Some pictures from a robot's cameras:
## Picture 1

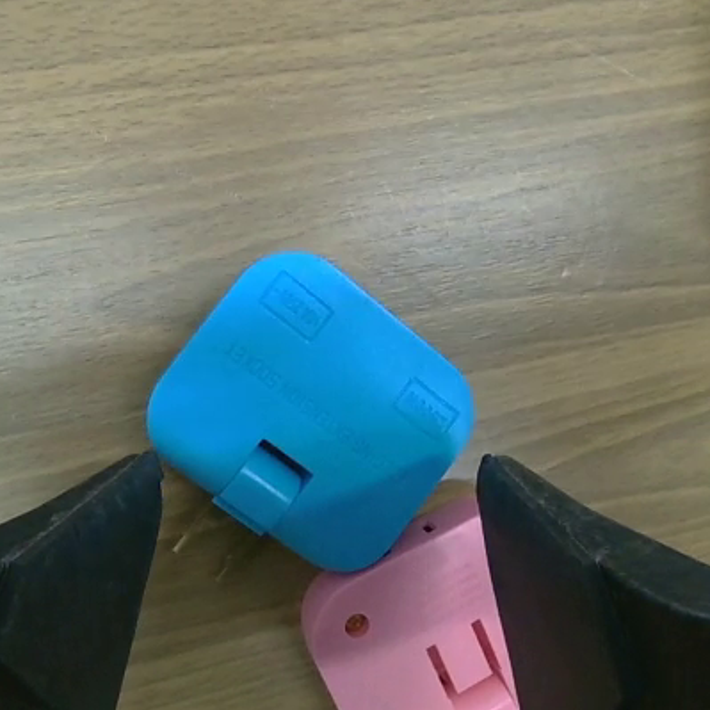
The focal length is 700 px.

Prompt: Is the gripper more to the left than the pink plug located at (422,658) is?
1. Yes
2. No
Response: 1

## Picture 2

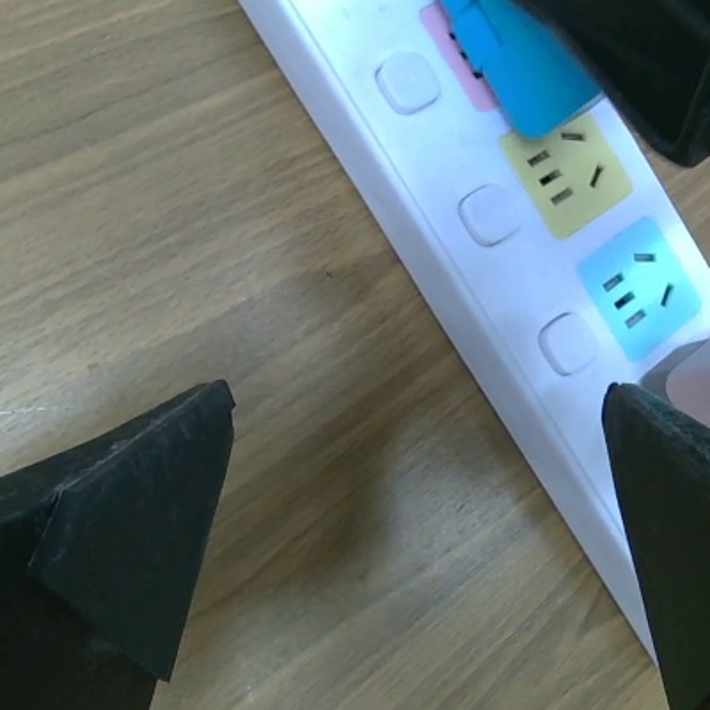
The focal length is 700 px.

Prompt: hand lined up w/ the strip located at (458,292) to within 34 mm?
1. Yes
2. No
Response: 1

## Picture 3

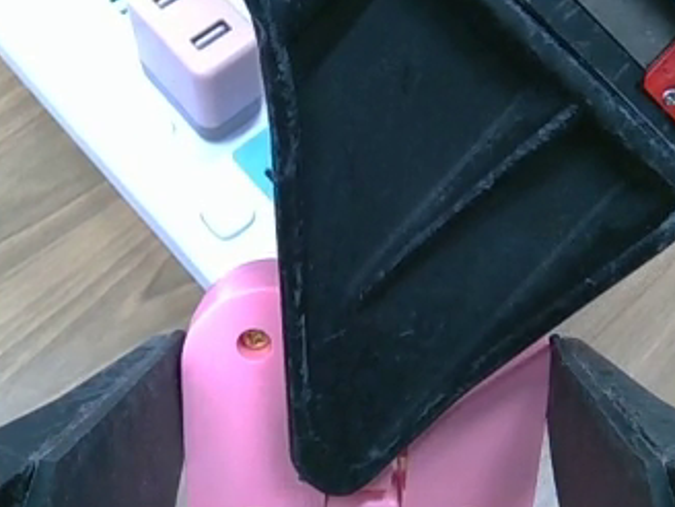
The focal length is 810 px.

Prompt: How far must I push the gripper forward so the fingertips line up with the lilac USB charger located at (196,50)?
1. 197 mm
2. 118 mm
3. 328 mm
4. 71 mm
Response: 2

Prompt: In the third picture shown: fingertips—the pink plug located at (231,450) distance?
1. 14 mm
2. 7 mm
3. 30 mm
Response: 3

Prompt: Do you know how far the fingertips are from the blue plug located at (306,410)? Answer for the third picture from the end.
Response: 13 mm.

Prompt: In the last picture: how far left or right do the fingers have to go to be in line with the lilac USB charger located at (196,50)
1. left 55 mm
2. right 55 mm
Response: 1

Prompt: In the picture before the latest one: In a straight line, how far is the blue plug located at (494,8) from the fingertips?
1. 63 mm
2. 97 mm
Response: 2

